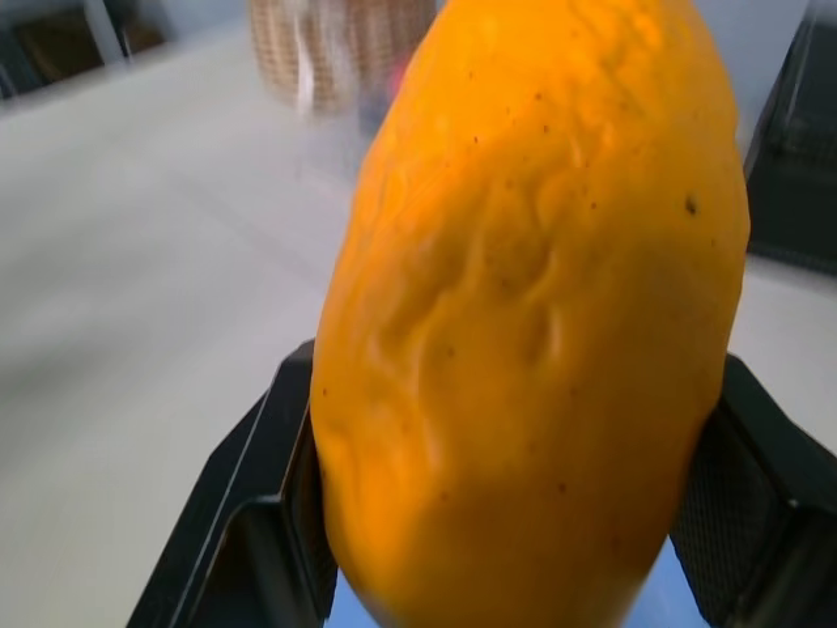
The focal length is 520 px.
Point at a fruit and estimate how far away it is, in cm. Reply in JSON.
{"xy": [531, 314], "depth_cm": 5.4}
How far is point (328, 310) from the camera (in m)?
0.063
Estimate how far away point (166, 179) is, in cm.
44.4
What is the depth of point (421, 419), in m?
0.053
